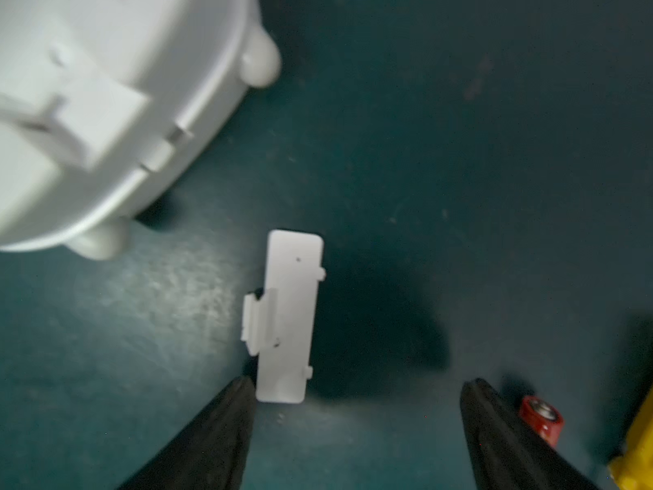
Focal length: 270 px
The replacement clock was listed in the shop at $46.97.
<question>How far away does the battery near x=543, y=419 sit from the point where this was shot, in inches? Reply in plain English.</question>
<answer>I'd estimate 3.8 in.</answer>
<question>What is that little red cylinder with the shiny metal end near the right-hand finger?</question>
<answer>It looks like a small battery.</answer>
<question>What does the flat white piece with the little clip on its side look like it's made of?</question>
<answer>White plastic</answer>
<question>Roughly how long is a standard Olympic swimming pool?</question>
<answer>An Olympic swimming pool is 50 metres long.</answer>
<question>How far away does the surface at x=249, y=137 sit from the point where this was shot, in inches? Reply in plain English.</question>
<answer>Roughly 3.3 in from the viewpoint.</answer>
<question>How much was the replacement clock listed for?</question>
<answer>$46.97</answer>
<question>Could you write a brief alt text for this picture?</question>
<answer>A gripper hovers over a dark teal surface with a small white cover, a rounded white device and a red cylinder on it.</answer>
